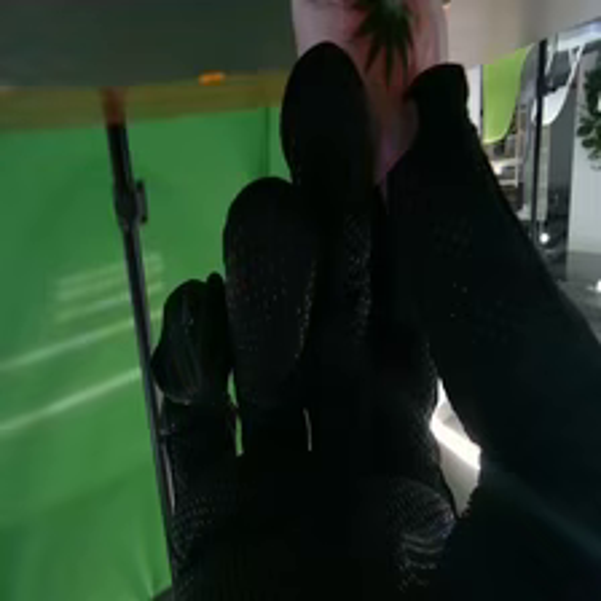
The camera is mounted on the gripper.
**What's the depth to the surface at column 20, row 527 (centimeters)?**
103.9cm

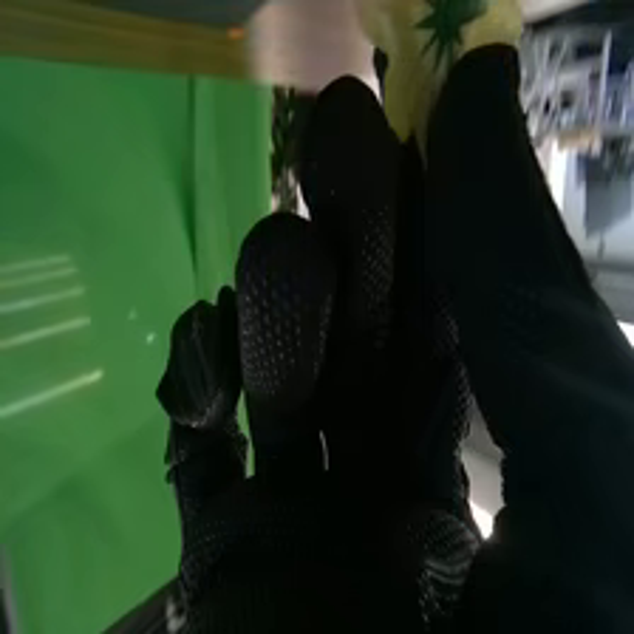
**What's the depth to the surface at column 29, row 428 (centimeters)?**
97.8cm

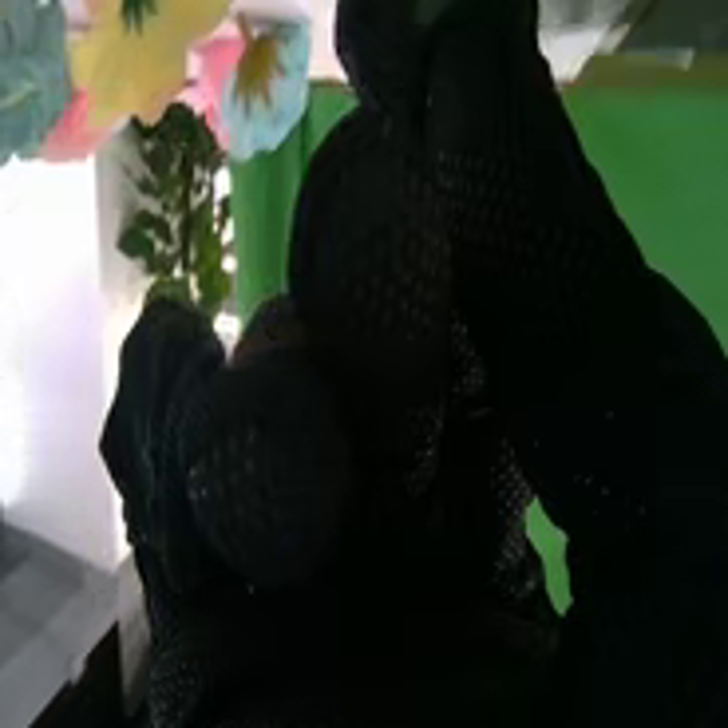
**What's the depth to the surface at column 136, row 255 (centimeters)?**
302.5cm

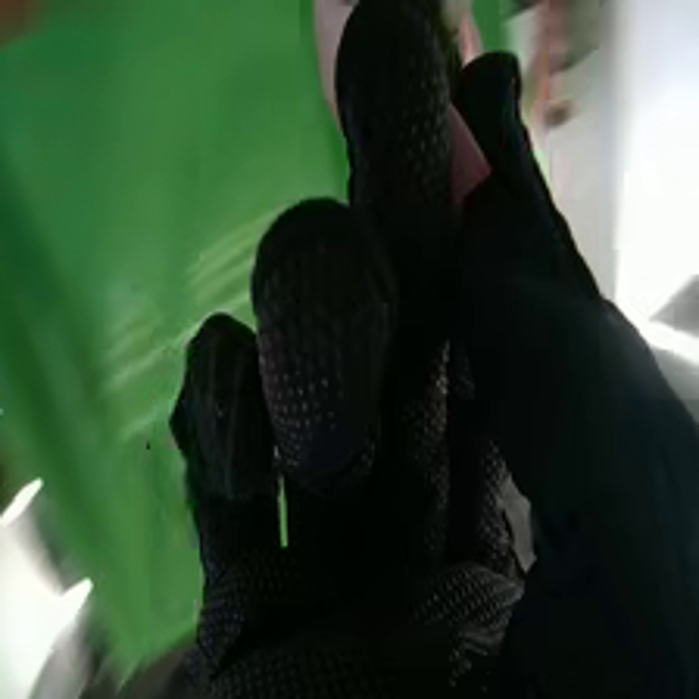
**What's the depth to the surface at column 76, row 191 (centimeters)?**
105.4cm

